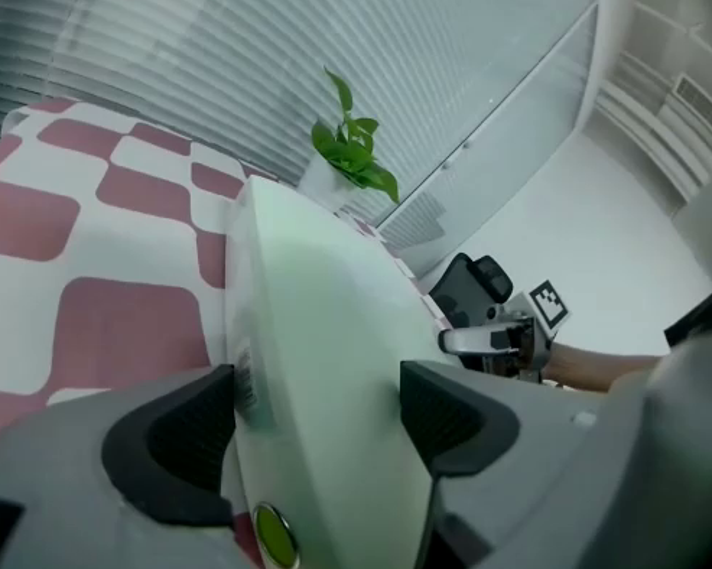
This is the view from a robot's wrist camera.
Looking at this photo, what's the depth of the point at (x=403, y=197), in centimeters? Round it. 73 cm
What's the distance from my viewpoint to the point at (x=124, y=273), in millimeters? 92 mm
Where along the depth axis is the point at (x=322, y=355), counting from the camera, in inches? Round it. 4 in
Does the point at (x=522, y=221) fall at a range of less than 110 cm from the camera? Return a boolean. false
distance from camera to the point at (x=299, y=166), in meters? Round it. 0.43 m
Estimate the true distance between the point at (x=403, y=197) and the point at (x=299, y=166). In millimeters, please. 419 mm
